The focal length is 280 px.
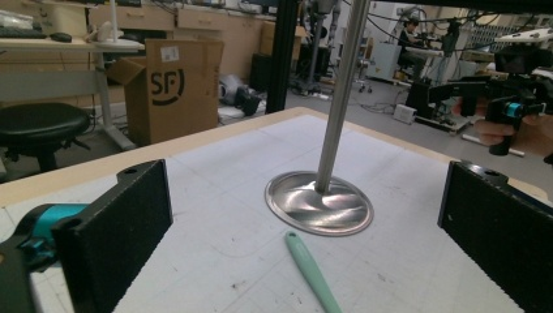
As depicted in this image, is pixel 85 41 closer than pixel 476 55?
Yes

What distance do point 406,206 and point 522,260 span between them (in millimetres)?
373

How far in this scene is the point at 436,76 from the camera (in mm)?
3450

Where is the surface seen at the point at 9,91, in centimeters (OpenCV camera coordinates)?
(-137.4, -33.3, 144.9)

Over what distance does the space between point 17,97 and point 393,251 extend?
1936 mm

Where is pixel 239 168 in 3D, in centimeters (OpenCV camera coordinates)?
(-5.8, 1.9, 43.9)

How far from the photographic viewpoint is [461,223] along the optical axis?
7.9 centimetres

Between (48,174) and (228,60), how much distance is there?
296.2 cm

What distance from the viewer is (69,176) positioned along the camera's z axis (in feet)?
1.20

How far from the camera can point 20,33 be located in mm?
1188

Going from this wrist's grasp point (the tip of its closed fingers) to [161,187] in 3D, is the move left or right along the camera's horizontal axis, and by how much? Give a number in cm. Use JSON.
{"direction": "left", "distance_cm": 4.8}

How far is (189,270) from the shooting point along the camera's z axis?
261mm

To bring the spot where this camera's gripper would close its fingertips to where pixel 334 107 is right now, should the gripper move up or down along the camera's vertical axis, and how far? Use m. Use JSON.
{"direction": "up", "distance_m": 0.065}

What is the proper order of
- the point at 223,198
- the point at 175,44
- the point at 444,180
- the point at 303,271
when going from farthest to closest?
the point at 175,44 > the point at 444,180 > the point at 223,198 > the point at 303,271

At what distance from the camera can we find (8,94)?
4.754 ft

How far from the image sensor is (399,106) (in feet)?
10.29

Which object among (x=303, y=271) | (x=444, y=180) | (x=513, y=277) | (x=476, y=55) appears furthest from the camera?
(x=476, y=55)

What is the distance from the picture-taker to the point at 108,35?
130.5 cm

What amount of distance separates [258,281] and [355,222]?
149 mm

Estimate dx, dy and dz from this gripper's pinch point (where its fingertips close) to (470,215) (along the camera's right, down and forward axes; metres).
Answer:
(0.043, 0.009, -0.038)

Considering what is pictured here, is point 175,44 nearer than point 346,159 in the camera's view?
No

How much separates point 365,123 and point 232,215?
276.5 cm

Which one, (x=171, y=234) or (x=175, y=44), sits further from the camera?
(x=175, y=44)

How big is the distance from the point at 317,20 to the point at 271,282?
3.71 metres

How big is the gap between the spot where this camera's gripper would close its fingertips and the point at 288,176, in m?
0.31

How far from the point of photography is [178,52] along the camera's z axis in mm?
1589

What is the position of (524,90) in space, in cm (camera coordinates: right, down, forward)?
(31.1, -8.3, 35.2)
